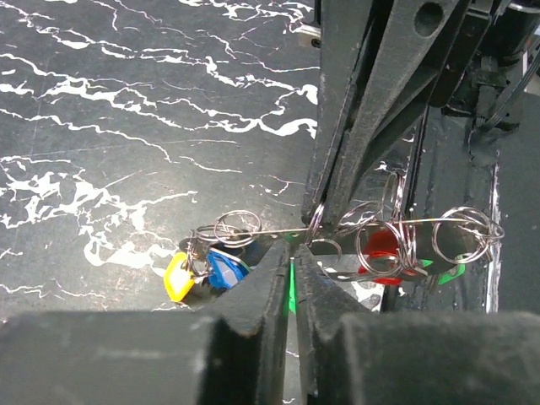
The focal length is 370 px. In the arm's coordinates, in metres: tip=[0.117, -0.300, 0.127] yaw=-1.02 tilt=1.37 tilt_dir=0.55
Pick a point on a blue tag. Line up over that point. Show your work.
Blue tag: pixel (229, 269)
Spot straight below the gripper: (285, 309)
Error right in the image ≈ -0.029 m
Error up in the image ≈ 0.003 m
Image right, in the arm's axes = (cos(yaw), sin(yaw)) = (cos(-1.02), sin(-1.02)) = (0.523, -0.852)
Image up, in the arm's axes = (-sin(yaw), cos(yaw)) = (0.852, 0.523)
Move = error right × image right + error up × image up = -0.029 × (0.523, -0.852) + 0.003 × (0.852, 0.523) = (-0.013, 0.026) m
Goal = tip + move = (0.117, -0.300) + (-0.013, 0.026) = (0.104, -0.274) m
Length of the move = √((-0.013)² + 0.026²) = 0.029 m
Lined up before the move (within 0.02 m)? 0.029 ≥ 0.02, so no
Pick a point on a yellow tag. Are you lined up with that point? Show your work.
Yellow tag: pixel (177, 276)
Spot straight below the gripper: (285, 309)
Error right in the image ≈ -0.073 m
Error up in the image ≈ 0.018 m
Image right, in the arm's axes = (cos(yaw), sin(yaw)) = (cos(-1.02), sin(-1.02)) = (0.523, -0.852)
Image up, in the arm's axes = (-sin(yaw), cos(yaw)) = (0.852, 0.523)
Move = error right × image right + error up × image up = -0.073 × (0.523, -0.852) + 0.018 × (0.852, 0.523) = (-0.023, 0.072) m
Goal = tip + move = (0.117, -0.300) + (-0.023, 0.072) = (0.094, -0.228) m
Length of the move = √((-0.023)² + 0.072²) = 0.076 m
Lined up (within 0.02 m)? 0.076 ≥ 0.02, so no
